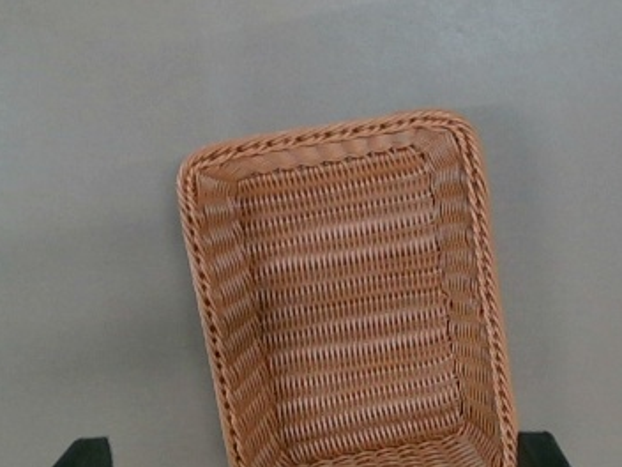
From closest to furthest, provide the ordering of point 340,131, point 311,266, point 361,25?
point 340,131
point 361,25
point 311,266

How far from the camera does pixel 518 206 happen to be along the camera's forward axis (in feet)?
1.93

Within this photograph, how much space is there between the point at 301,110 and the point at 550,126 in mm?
216

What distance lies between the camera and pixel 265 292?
617mm

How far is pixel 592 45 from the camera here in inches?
21.93

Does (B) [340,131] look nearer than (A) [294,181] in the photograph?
Yes

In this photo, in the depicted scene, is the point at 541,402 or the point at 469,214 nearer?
the point at 469,214

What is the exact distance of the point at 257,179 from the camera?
59.8 centimetres

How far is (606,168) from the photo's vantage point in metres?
0.58

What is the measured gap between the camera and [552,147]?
22.70 inches

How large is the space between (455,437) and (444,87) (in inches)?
12.54

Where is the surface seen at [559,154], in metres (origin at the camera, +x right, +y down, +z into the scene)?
(0.216, -0.068, 0.577)

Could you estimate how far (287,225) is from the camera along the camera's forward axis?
60.5 centimetres

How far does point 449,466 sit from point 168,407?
0.26 metres

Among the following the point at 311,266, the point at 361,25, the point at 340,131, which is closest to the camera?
the point at 340,131

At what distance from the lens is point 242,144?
544 millimetres

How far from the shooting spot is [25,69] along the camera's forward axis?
23.60 inches

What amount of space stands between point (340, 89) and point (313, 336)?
8.68 inches

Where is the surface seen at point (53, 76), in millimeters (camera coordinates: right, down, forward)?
(-221, -135, 599)

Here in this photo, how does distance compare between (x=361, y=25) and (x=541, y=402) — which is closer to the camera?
(x=361, y=25)

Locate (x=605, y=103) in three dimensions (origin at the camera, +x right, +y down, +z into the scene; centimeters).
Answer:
(25.3, -11.2, 56.5)

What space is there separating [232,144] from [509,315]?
28.7 centimetres

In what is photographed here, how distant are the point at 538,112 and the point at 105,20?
0.38m
